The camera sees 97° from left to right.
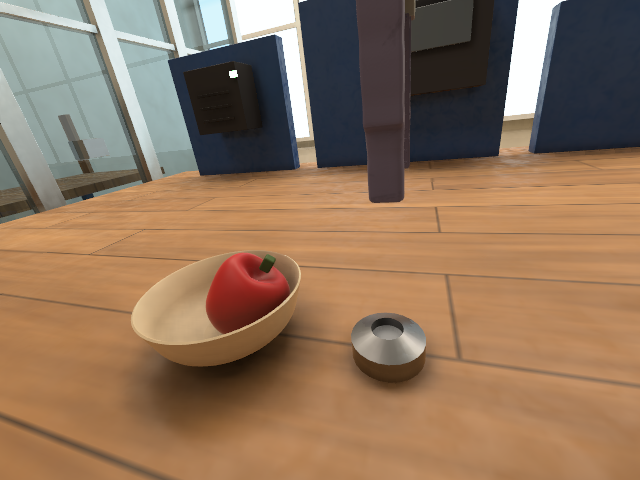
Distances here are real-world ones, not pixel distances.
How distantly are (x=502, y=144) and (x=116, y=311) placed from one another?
4.76 meters

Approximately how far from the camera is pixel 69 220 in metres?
0.82

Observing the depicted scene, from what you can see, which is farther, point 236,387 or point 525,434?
point 236,387

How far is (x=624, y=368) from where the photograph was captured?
201 mm

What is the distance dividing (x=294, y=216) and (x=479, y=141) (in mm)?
740

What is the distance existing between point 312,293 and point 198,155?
3.991ft

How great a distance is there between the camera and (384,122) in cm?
12.7

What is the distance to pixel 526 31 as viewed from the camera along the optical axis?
3.31m

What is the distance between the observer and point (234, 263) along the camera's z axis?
0.24 m

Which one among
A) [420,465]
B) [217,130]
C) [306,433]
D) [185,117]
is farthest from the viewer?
[185,117]

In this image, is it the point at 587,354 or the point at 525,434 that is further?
the point at 587,354

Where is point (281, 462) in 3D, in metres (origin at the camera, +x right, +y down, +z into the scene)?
(-0.023, 0.135, 0.172)

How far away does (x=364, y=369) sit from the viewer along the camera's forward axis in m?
0.22

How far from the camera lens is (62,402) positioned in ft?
0.76

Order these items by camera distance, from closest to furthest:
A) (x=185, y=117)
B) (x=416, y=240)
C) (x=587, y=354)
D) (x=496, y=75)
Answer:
(x=587, y=354) < (x=416, y=240) < (x=496, y=75) < (x=185, y=117)

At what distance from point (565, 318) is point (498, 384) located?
0.358 feet

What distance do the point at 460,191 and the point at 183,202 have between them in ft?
2.53

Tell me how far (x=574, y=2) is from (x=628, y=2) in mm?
119

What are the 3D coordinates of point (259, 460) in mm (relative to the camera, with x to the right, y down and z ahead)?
(-37, 136, 174)

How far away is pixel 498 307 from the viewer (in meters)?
0.27

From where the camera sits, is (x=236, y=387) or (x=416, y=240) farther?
(x=416, y=240)

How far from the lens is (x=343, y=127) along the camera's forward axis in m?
1.07

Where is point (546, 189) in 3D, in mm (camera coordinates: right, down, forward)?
(466, -104, 580)
